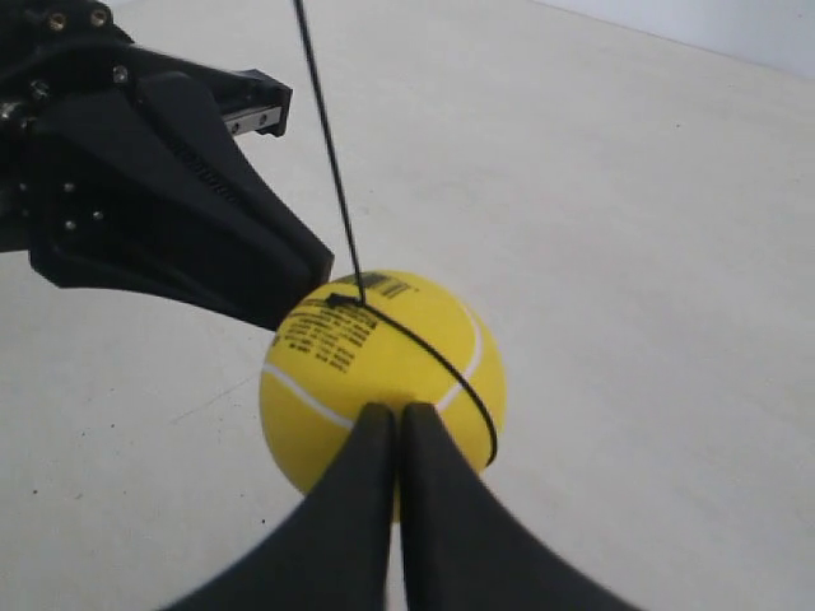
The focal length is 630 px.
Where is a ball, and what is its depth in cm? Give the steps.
Position in the image: (382, 349)
Opposite edges: (259, 392), (502, 362)
Size in the image = sqrt((502 - 259)^2 + (392 - 362)^2) = 245 px
True size ≈ 4.9 cm
Depth = focal length * true size / size in the image = 630 * 4.9 / 245 = 12.6 cm
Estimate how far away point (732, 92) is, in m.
0.513
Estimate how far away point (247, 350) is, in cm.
33.5
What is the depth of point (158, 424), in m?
0.302
